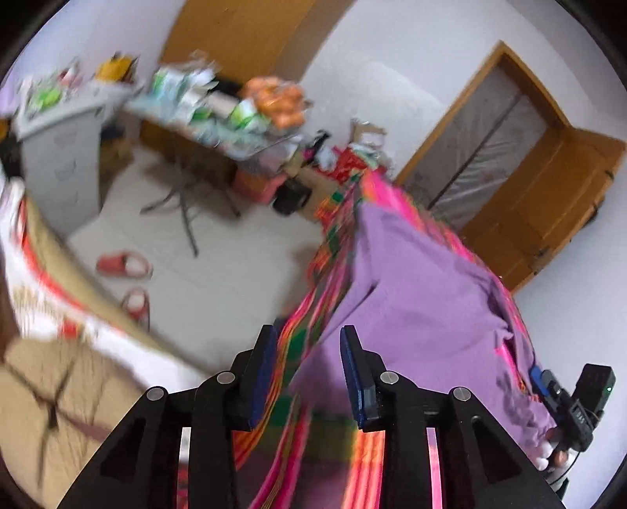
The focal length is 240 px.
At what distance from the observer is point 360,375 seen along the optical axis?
7.9 centimetres

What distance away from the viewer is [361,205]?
1.044ft

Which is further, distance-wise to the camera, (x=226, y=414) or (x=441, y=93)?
(x=441, y=93)

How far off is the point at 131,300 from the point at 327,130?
1.56 m

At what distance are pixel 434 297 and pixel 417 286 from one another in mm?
32

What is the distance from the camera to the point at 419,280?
27.9 centimetres

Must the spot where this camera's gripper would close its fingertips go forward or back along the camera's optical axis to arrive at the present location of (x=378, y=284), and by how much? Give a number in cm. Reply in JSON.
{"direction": "forward", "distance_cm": 9.8}

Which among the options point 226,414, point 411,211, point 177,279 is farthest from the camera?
point 177,279

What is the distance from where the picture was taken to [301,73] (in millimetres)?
1216

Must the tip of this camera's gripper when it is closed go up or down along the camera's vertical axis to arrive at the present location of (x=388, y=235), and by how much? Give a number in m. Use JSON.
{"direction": "up", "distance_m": 0.079}

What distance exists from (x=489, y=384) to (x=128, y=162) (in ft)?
6.13

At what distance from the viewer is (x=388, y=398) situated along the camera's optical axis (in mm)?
70

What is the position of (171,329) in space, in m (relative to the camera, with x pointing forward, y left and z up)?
(0.744, 0.503, -0.218)

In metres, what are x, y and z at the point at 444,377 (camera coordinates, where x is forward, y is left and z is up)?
(0.190, -0.128, -0.104)

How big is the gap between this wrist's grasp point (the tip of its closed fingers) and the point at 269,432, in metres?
0.10

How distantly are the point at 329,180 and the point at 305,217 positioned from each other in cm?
31.3

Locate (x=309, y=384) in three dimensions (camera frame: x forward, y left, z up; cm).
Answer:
(15.2, 0.1, -7.9)

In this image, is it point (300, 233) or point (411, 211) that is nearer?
point (411, 211)

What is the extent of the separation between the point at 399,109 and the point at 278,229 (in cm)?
115.6

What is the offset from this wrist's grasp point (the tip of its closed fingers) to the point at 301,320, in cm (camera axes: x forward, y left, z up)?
(16.1, 1.2, -2.8)

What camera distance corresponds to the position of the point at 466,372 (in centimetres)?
20.8

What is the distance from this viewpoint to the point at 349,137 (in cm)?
145.8

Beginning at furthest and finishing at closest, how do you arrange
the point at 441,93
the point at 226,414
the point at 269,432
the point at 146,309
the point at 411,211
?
the point at 441,93
the point at 146,309
the point at 411,211
the point at 269,432
the point at 226,414

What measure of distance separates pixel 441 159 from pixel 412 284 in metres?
1.88

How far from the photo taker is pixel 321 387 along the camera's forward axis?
5.84 inches

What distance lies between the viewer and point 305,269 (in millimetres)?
1300

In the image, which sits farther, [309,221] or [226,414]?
[309,221]
